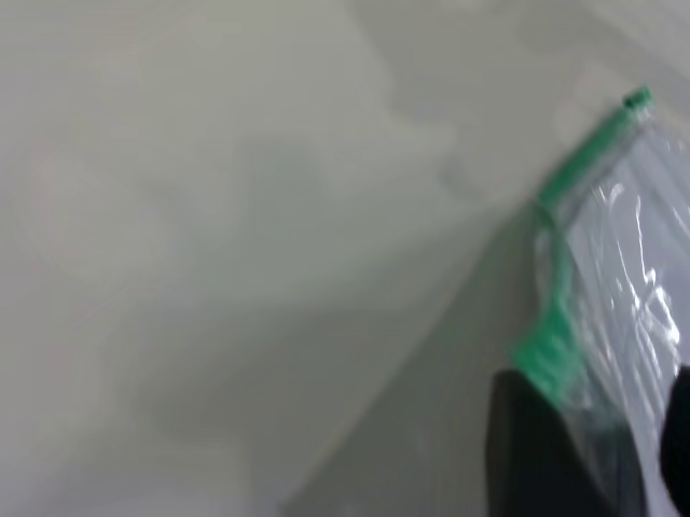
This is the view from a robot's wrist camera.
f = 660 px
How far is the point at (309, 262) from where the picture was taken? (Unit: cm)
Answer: 20.7cm.
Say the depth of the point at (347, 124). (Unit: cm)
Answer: 24.8cm.
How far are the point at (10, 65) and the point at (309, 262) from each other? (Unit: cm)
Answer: 10.7cm.
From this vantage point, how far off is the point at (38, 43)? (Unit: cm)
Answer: 21.0cm.
